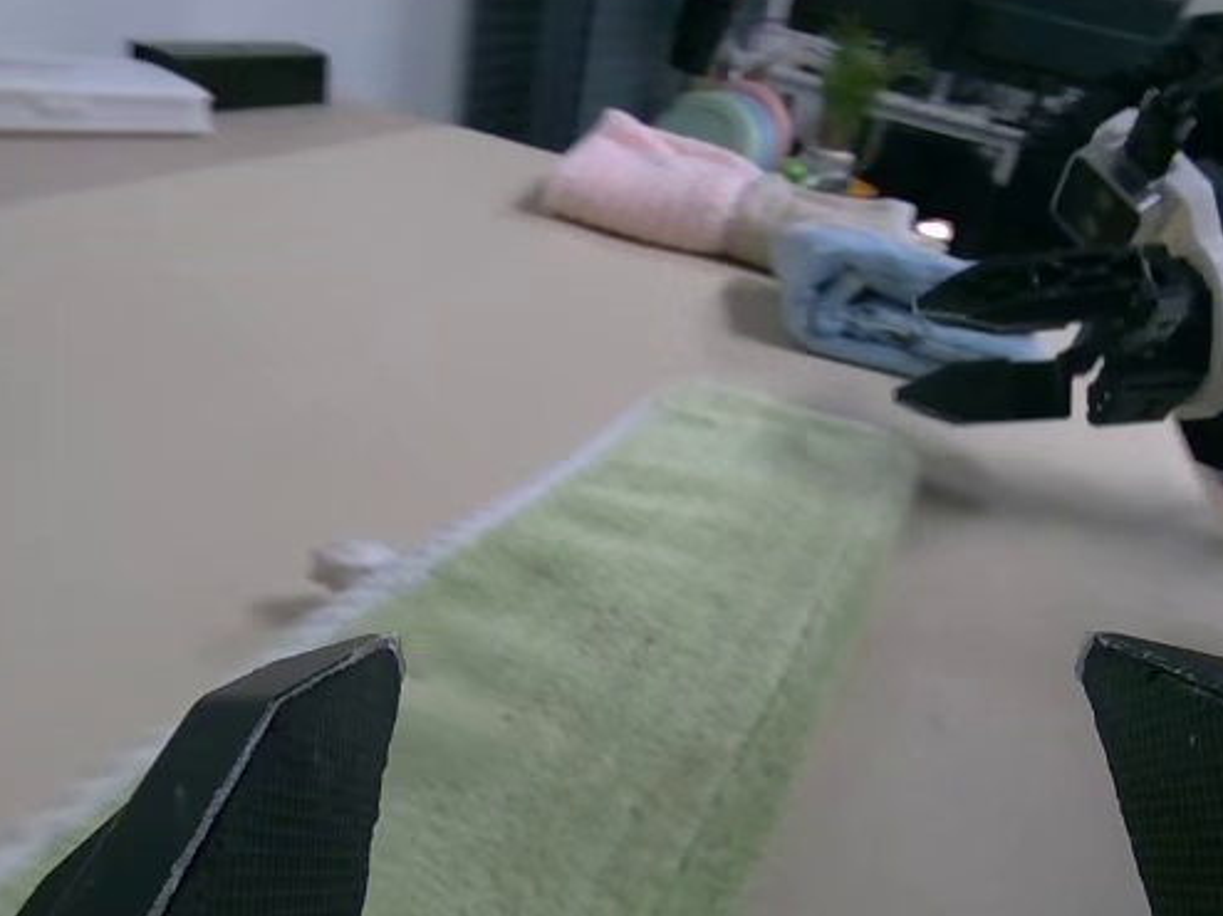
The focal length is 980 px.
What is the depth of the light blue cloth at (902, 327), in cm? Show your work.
Actual span ≈ 6.6 cm
Endpoints: (891, 373), (923, 248)
Span in the image = √((923 - 891)² + (373 - 248)²) = 129 px
Depth = focal length × actual span / span in the image = 980 × 6.6 / 129 = 50.1 cm
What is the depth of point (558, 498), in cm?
31.4
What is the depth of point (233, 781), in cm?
6.7
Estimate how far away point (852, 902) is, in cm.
20.1
